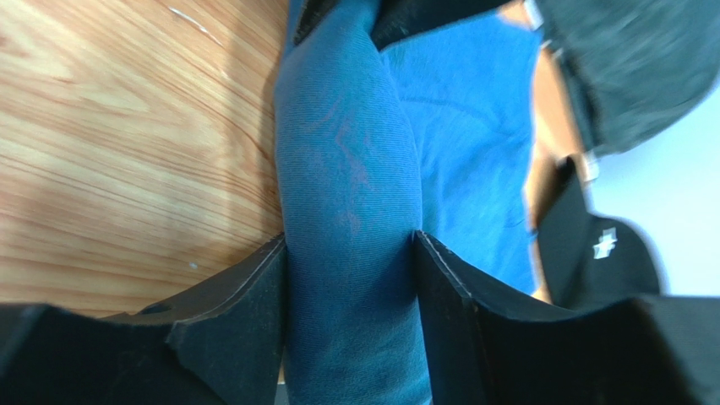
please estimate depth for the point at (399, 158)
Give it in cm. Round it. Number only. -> 13
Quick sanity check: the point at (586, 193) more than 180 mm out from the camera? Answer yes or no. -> yes
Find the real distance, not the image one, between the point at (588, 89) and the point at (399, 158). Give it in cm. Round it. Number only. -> 47
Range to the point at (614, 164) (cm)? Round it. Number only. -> 58
